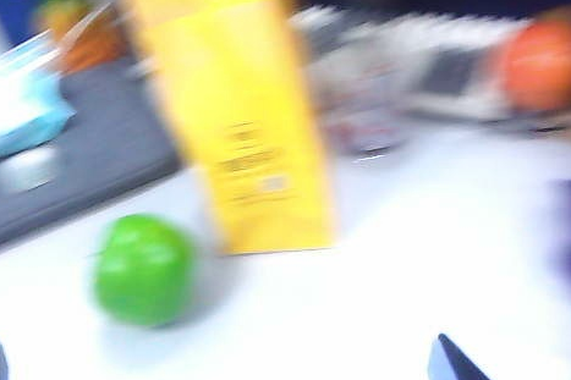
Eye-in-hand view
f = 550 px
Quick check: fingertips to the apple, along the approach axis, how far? 21.0 centimetres
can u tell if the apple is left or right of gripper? left
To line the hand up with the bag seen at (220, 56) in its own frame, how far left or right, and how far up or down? 2.9 centimetres to the left, 6.7 centimetres down
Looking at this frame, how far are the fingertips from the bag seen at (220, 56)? 27.7 centimetres
